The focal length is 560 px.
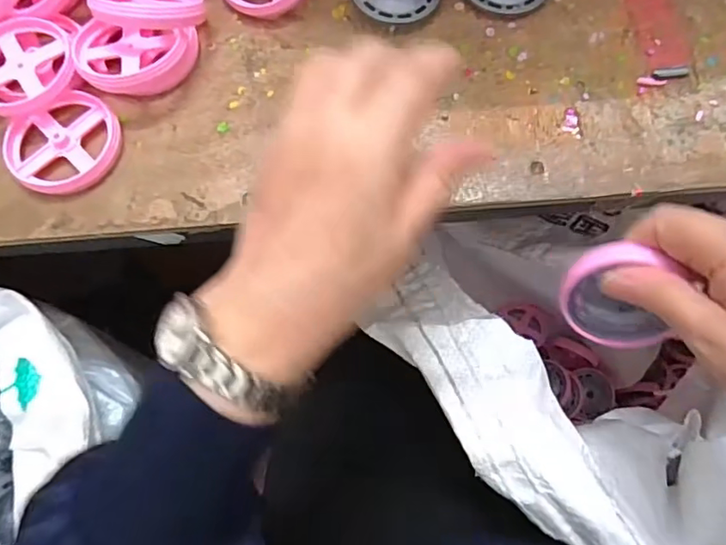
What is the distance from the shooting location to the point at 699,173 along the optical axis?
0.300 metres

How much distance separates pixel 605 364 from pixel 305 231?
61.4 cm

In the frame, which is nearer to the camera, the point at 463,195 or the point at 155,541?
the point at 155,541

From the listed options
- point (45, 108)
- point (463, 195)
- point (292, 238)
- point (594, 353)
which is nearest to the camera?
point (292, 238)

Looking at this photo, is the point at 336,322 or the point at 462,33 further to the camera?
the point at 462,33

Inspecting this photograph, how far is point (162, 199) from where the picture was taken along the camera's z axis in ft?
1.076

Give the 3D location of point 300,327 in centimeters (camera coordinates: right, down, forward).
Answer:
(-2.3, 2.1, 21.4)

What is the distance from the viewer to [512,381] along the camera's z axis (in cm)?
35.1

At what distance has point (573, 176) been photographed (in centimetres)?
31.0

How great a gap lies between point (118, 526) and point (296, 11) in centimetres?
30.4

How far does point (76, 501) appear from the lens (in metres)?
0.239

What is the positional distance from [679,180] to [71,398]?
0.377 metres

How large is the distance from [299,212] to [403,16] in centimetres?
19.9

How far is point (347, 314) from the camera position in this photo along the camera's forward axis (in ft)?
0.715

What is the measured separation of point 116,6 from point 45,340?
0.681 feet

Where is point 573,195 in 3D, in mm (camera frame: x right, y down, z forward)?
(120, -44, 307)

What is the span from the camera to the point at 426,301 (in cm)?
41.0

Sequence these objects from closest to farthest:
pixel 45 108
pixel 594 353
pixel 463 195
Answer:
pixel 463 195 → pixel 45 108 → pixel 594 353

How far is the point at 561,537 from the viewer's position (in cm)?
31.4

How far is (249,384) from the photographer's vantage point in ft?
0.713

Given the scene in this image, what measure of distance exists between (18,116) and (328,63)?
221mm

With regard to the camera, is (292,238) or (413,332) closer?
(292,238)

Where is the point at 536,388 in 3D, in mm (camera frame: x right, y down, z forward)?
(108, 71, 342)
